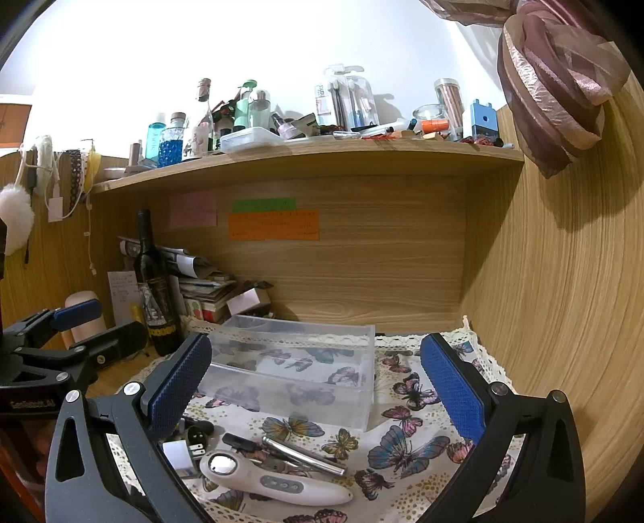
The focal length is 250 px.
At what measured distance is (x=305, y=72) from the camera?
452 mm

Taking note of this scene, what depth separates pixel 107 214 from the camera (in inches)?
15.88

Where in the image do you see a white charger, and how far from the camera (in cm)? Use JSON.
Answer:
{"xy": [177, 455], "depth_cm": 17.3}

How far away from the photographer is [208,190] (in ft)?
1.73

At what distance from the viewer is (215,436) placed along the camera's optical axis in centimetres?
24.0

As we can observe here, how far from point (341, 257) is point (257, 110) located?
1.104ft

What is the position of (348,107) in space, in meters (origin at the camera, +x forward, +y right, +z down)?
(0.409, 0.063, -0.310)

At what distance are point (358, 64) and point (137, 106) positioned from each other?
0.69m

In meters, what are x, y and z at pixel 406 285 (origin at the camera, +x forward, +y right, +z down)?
(0.506, 0.194, 0.041)

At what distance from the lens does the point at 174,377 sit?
73mm

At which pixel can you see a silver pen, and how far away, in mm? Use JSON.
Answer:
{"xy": [305, 458], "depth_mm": 208}

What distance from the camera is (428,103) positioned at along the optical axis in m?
0.43

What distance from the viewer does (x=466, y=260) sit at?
454mm

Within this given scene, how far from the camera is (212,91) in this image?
1.602ft

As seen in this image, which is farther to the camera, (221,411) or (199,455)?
(221,411)

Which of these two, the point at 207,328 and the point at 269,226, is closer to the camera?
the point at 207,328

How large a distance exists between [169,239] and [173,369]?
60.4 cm

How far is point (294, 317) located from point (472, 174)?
484 millimetres

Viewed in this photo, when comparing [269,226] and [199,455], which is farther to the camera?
[269,226]

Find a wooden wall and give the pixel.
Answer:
[564, 322]
